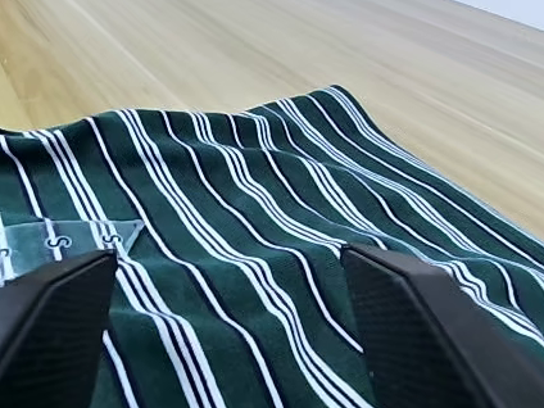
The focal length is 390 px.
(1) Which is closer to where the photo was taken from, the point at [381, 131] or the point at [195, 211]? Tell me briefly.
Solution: It's the point at [195, 211].
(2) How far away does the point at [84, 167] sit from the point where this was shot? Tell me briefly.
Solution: Its depth is about 6.7 inches.
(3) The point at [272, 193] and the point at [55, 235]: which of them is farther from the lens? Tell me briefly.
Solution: The point at [272, 193] is farther.
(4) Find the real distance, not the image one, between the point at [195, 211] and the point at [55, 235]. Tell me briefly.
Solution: Roughly 2.2 inches in a straight line.
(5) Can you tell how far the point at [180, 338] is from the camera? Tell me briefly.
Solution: Estimated at 4.6 inches.
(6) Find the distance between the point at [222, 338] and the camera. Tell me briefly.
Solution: I'd say 4.8 inches.
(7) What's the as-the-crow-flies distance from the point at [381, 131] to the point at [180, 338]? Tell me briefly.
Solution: I get 8.0 inches.
